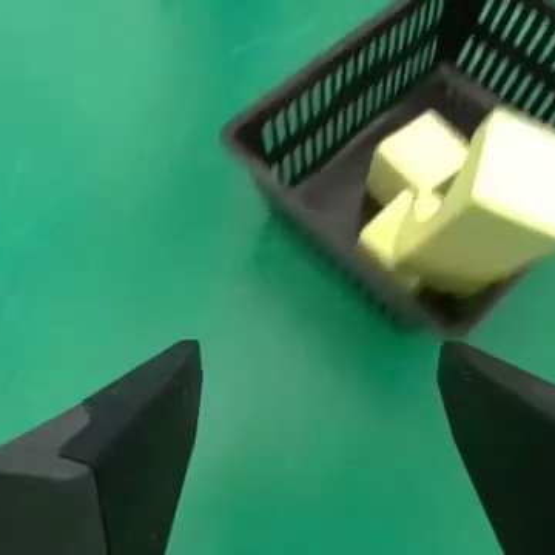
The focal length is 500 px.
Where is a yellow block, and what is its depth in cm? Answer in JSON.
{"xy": [503, 221], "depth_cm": 12.8}
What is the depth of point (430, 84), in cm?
25.6
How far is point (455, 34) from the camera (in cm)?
24.0
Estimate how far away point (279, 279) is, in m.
0.217
